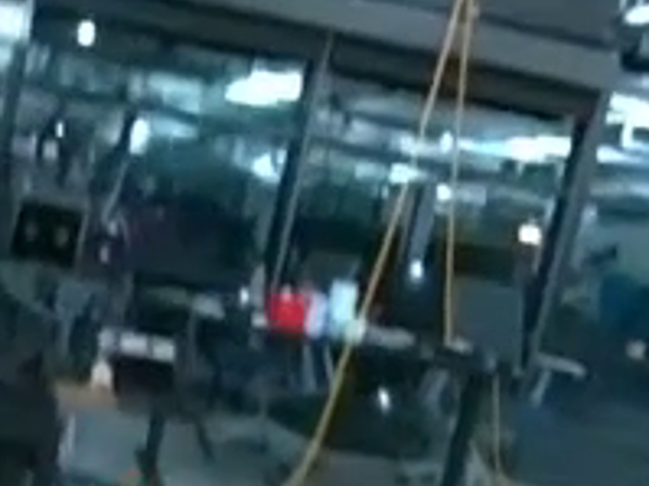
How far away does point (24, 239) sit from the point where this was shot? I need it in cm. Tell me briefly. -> Point (24, 239) lies at roughly 66.4 centimeters from the camera.
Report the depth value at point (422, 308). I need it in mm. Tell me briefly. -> Point (422, 308) lies at roughly 4985 millimeters from the camera.
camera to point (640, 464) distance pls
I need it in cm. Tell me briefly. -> The camera is separated from point (640, 464) by 520.5 centimeters.
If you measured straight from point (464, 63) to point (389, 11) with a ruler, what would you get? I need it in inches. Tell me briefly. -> In the real scene, point (464, 63) and point (389, 11) are separated by 15.8 inches, point to point.
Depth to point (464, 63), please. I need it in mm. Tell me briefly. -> From where the picture was taken, point (464, 63) is about 4976 millimeters away.
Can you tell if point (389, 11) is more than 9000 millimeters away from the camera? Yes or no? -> no
